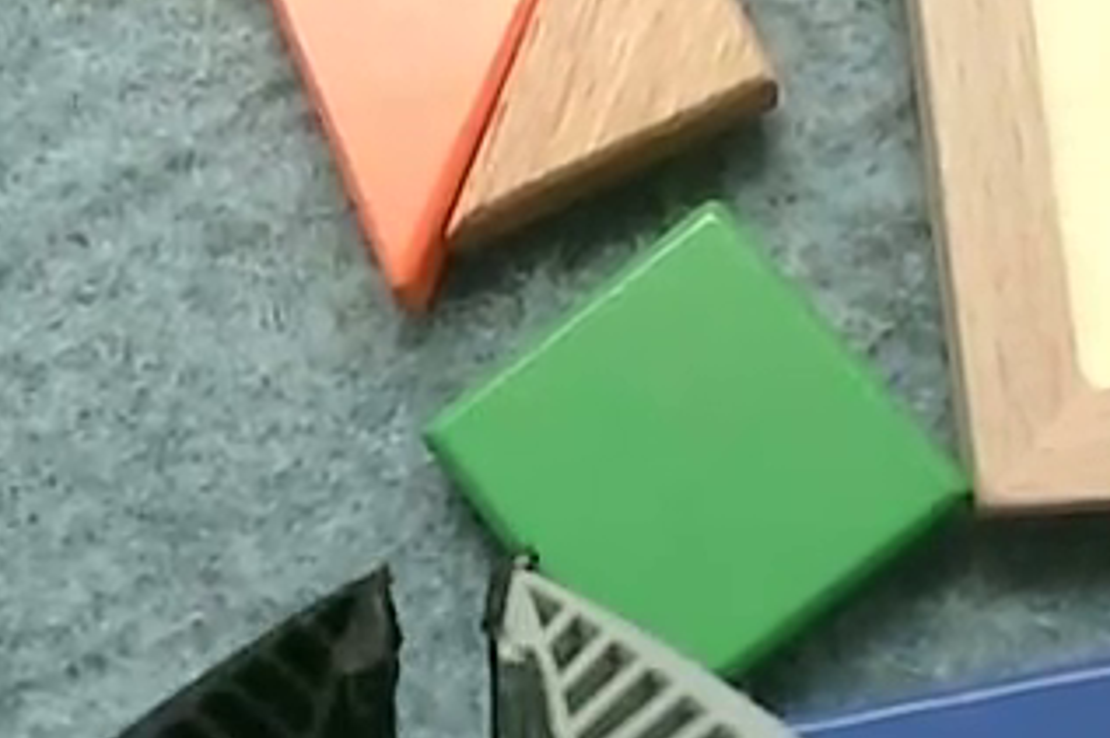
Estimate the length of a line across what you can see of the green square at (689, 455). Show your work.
Real size ≈ 3.4 cm
Opposite edges: (576, 313), (817, 614)
Size in pixels = sqrt((817 - 576)^2 + (614 - 313)^2) = 386 px
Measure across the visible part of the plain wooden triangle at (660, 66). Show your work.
Real size ≈ 2.4 cm
Opposite edges: (533, 17), (765, 107)
Size in pixels = sqrt((765 - 533)^2 + (107 - 17)^2) = 249 px
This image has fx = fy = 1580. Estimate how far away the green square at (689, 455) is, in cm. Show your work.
Depth = focal length * real size / size in pixels = 1580 * 3.4 / 386 = 13.9 cm
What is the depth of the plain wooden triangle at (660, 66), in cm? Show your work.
Depth = focal length * real size / size in pixels = 1580 * 2.4 / 249 = 15.2 cm
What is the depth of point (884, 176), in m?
0.153
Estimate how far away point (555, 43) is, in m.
0.151
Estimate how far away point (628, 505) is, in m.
0.140
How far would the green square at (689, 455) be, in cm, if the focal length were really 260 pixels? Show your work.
Depth = focal length * real size / size in pixels = 260 * 3.4 / 386 = 2.3 cm
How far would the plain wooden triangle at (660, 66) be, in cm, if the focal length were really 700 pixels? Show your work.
Depth = focal length * real size / size in pixels = 700 * 2.4 / 249 = 6.7 cm
